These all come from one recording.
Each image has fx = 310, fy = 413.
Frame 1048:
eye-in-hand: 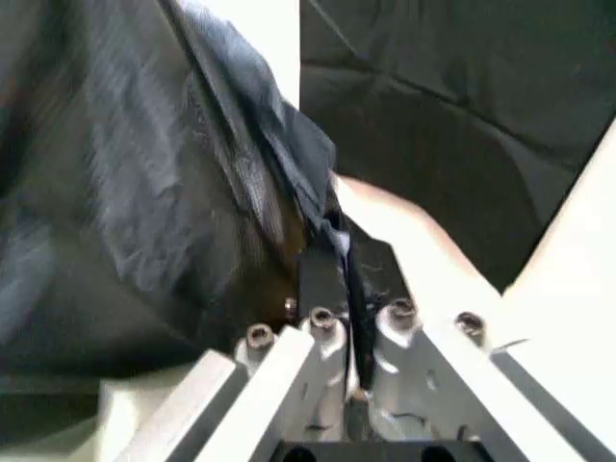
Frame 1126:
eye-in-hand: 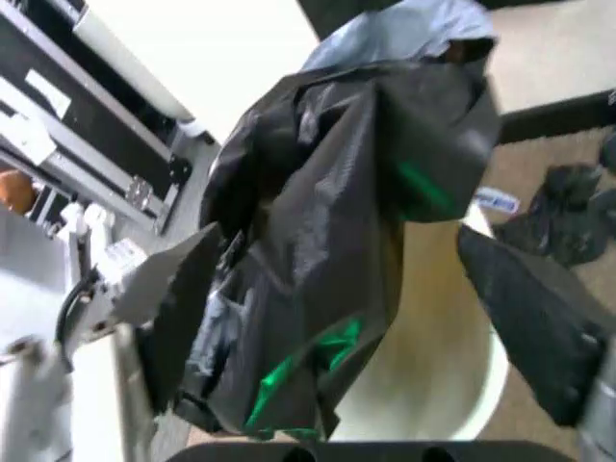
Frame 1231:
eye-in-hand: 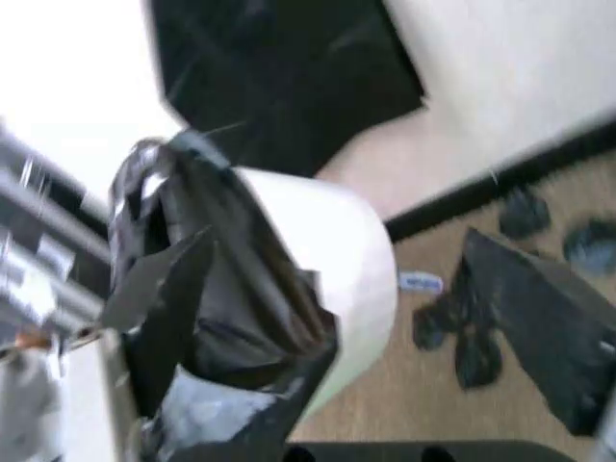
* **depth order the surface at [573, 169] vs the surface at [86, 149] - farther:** The surface at [86, 149]
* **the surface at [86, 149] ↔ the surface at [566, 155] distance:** 36 in
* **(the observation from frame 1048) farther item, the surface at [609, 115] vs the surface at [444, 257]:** The surface at [444, 257]
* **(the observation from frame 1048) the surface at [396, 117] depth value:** 14 in
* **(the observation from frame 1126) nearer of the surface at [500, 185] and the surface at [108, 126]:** The surface at [500, 185]
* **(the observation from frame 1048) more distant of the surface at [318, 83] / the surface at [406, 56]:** The surface at [318, 83]
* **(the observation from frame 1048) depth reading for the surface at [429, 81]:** 12 in
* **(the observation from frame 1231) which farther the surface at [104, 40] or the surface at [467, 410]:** The surface at [104, 40]
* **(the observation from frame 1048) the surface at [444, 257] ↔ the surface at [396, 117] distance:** 7 in
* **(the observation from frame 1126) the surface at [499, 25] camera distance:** 16 in
